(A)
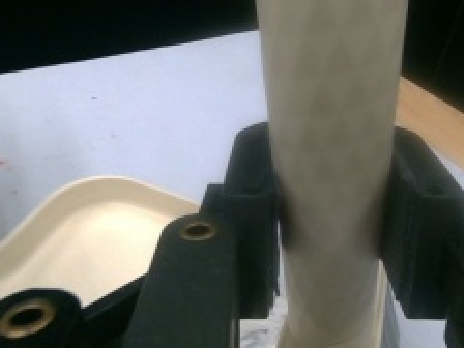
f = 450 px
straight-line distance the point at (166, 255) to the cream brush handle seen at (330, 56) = 1.5 in
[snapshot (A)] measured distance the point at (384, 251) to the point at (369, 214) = 0.4 in
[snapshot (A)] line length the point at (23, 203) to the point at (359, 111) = 9.7 in
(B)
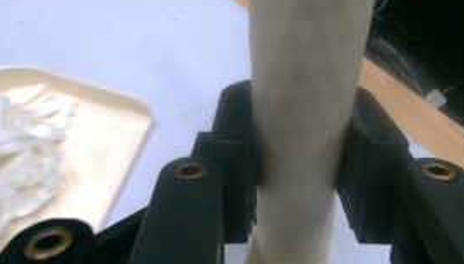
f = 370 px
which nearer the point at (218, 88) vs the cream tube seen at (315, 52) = the cream tube seen at (315, 52)
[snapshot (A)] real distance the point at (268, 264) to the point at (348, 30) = 1.7 in
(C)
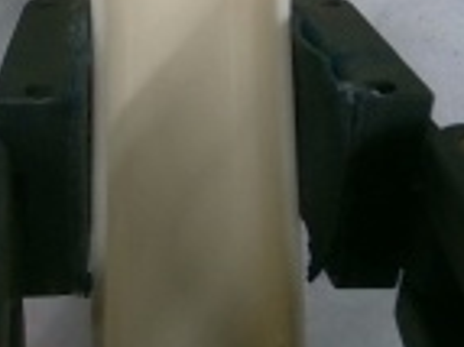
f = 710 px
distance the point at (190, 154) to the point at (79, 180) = 1.1 in
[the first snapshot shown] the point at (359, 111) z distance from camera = 2.7 in
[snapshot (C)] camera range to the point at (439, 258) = 2.9 in
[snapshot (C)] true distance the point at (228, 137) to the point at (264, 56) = 0.5 in
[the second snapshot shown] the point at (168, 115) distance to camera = 10.6 in
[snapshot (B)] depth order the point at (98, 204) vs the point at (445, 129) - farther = the point at (445, 129)
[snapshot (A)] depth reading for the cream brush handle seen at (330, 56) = 2.5 in
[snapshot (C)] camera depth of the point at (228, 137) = 3.9 in
